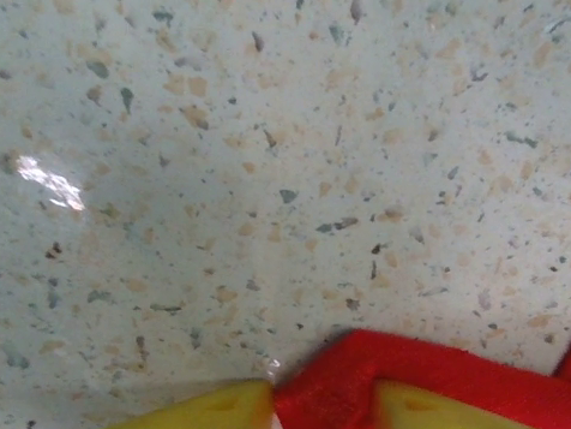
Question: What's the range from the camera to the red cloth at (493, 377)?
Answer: 8.8 centimetres

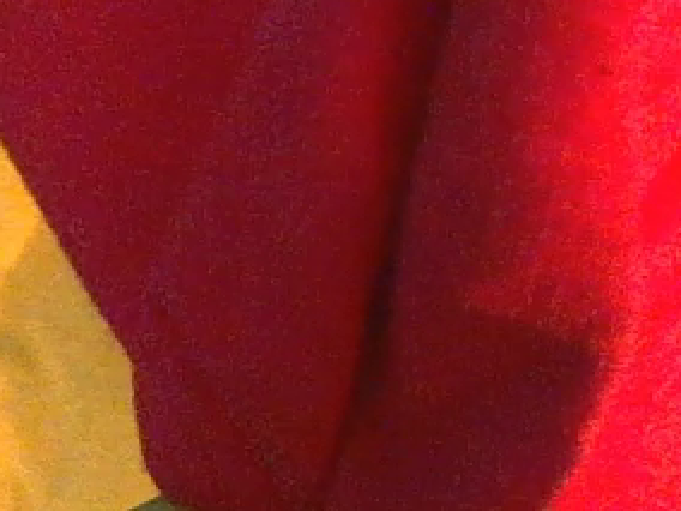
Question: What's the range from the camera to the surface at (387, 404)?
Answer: 6.7 centimetres

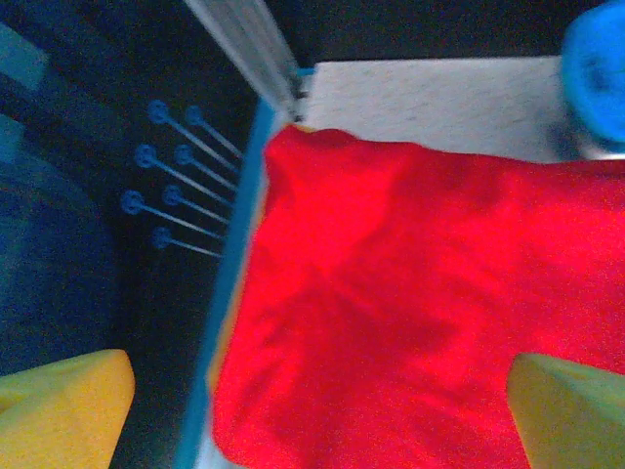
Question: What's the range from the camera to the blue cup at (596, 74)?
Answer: 22.7 centimetres

